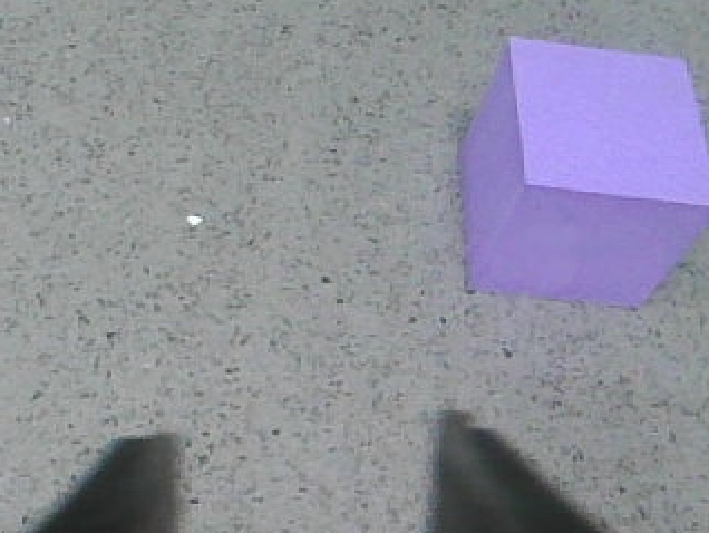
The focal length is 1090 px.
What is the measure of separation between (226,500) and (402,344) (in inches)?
3.10

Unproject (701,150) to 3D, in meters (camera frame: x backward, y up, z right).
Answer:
(-0.345, 0.036, 0.107)

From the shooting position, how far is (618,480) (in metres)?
0.343

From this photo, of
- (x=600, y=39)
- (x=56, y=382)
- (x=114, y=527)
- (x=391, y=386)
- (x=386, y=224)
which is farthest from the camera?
(x=600, y=39)

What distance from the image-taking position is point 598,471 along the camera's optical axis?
1.128 ft

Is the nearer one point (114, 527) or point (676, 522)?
point (114, 527)

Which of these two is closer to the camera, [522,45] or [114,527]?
[114,527]

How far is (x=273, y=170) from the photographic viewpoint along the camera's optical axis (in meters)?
0.386

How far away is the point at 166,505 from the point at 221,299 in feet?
0.812

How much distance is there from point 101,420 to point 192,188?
0.092 metres

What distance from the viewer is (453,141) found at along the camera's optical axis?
0.409 meters

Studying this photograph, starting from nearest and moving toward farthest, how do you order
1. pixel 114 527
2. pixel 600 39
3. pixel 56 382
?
pixel 114 527, pixel 56 382, pixel 600 39

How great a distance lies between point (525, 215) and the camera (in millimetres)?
336

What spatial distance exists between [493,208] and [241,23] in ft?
0.444

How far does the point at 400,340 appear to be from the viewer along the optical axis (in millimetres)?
357

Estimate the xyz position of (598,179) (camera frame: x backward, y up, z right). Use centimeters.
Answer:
(-33.0, 2.6, 7.3)

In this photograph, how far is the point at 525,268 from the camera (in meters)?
0.361

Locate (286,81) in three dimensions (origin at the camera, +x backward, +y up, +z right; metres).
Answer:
(-0.410, 0.070, -0.026)

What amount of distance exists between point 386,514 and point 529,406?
0.201 ft

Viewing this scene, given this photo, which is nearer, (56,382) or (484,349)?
(56,382)

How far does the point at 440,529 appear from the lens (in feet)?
0.367

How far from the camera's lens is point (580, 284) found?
0.368 metres
